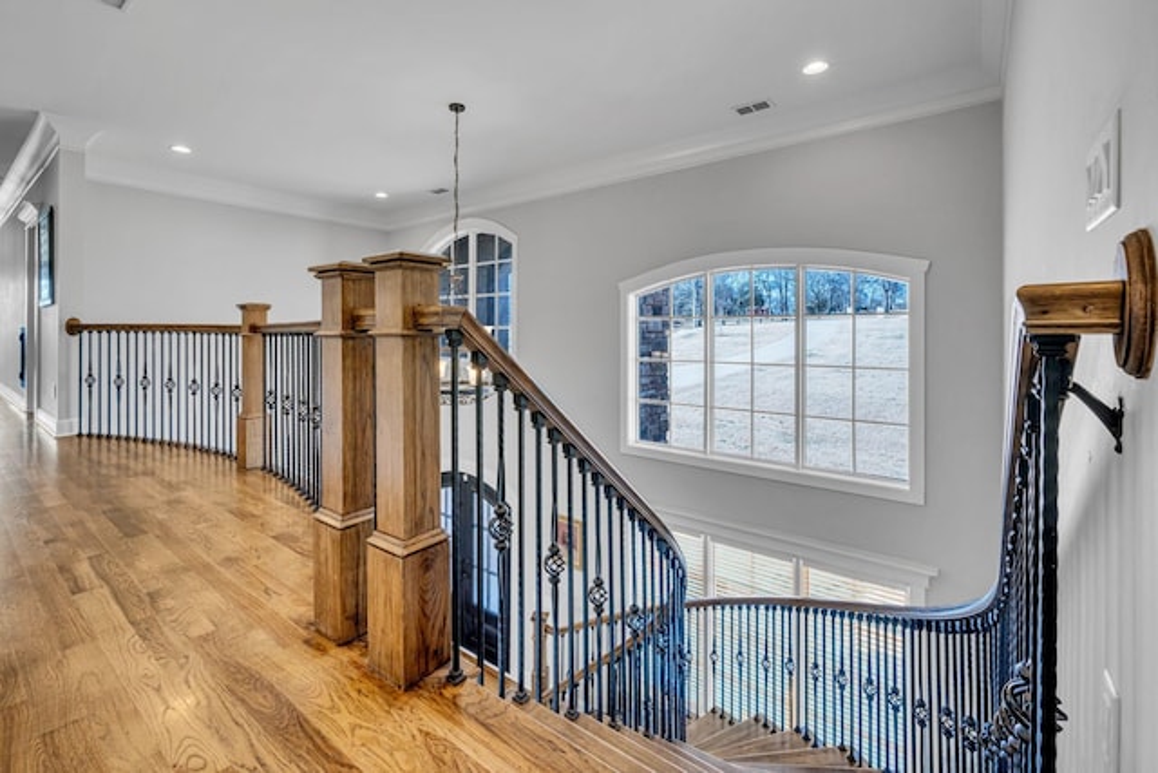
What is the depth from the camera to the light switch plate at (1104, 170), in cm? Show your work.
Edges: (1120, 109), (1087, 231)
Real span across the line of sight ≈ 24.3 cm
Span in pixels = √((1120 - 1087)² + (231 - 109)²) = 126 px
Focal length ≈ 590 px
Distance from the camera = focal length · real span / span in pixels = 590 · 24.3 / 126 = 113.8 cm
